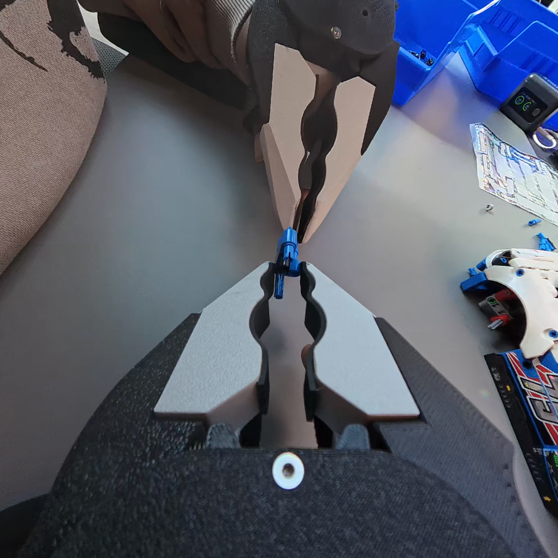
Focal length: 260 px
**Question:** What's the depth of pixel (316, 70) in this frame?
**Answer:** roughly 16.6 centimeters

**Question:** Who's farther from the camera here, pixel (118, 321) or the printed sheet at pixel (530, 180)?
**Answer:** the printed sheet at pixel (530, 180)

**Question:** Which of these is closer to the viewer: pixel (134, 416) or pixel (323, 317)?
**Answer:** pixel (134, 416)

